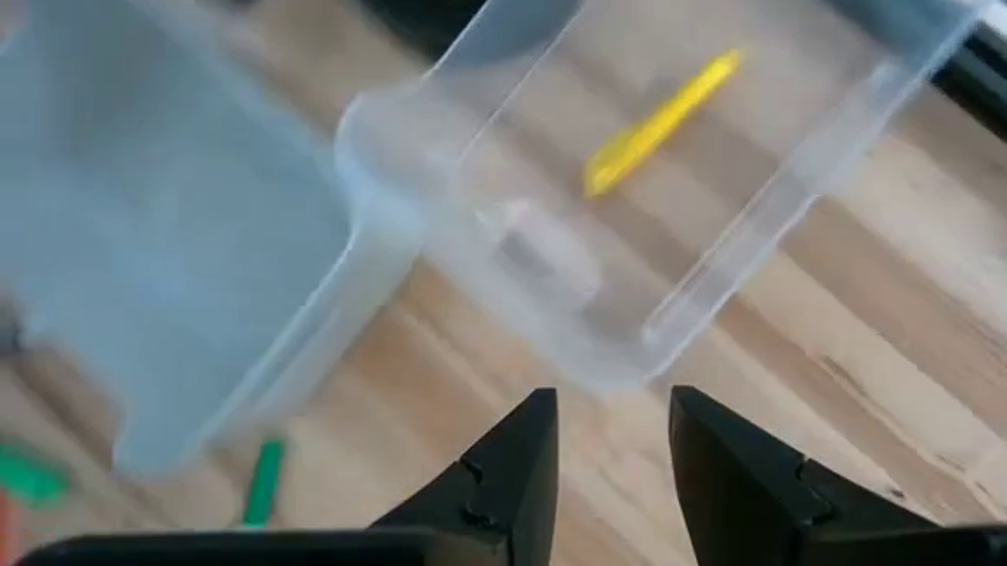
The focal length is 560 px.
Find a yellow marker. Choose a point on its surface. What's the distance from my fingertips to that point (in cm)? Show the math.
Where the fingertips would meet: pixel (619, 409), depth ≈ 10.9 cm
Yellow marker: pixel (634, 144), depth ≈ 25.6 cm
Ahead = object depth - fingertip depth = 25.6 - 10.9 = 14.7 cm
Right of the fingertips ≈ 2.1 cm
Down from the fingertips ≈ -9.5 cm
Total distance = sqrt(ahead^2 + right^2 + down^2) = sqrt(14.7^2 + 2.1^2 + (-9.5)^2) = 17.6 cm
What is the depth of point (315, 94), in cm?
27.8
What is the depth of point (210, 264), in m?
0.280
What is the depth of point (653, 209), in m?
0.259
